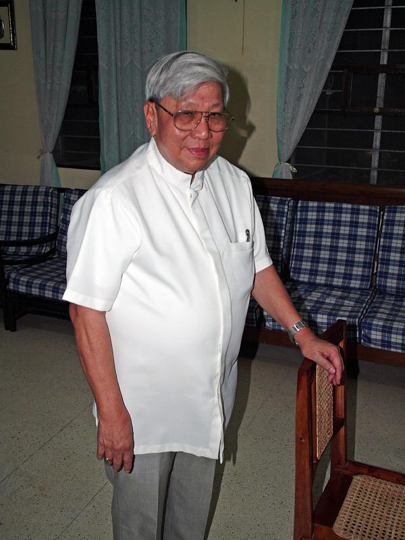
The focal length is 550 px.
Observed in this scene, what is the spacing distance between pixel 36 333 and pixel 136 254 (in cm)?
278

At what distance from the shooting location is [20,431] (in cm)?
262

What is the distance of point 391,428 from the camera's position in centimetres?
266

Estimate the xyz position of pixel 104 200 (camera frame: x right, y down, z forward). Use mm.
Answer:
(-210, -150, 1181)

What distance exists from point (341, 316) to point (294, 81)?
174cm

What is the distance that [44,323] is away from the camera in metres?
3.95

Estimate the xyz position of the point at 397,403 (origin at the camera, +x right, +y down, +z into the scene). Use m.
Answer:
(1.02, 0.70, 2.88)

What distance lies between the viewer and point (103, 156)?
443cm

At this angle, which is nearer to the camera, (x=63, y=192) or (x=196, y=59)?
(x=196, y=59)

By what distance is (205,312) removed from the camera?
128 centimetres

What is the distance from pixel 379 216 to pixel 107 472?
2441mm

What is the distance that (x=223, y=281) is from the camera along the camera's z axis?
51.6 inches

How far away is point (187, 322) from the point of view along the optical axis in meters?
1.26

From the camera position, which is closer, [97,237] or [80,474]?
[97,237]

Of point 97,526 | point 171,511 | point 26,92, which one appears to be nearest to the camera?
point 171,511

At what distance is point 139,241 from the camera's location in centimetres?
121

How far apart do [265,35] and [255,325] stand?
2062 millimetres

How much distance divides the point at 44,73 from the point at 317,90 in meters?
2.27

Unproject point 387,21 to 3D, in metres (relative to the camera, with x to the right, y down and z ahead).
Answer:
(1.28, -1.72, 3.81)

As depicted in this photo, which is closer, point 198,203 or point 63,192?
point 198,203

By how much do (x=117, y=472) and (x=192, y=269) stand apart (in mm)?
553

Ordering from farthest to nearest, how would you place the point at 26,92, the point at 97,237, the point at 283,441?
the point at 26,92 → the point at 283,441 → the point at 97,237

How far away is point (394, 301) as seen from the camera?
314cm
